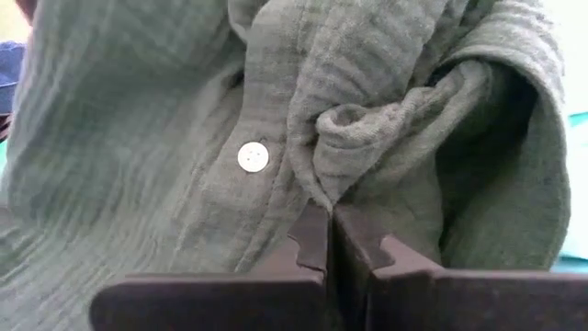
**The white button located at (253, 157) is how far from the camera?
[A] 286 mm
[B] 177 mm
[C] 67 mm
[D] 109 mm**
D

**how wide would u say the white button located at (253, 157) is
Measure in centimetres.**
1.2 cm

